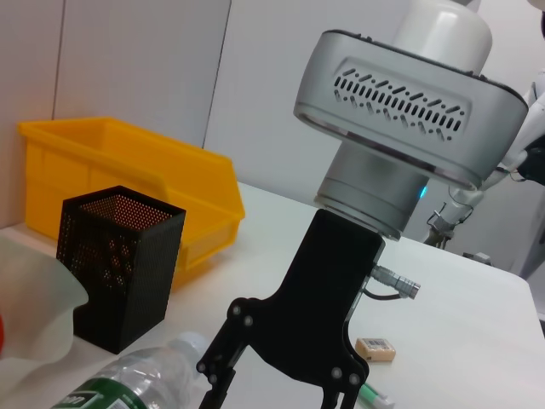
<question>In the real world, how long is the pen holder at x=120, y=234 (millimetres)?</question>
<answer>134 millimeters</answer>
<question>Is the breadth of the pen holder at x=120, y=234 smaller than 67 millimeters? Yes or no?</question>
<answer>no</answer>
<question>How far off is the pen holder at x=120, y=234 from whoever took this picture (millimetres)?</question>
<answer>389 millimeters</answer>
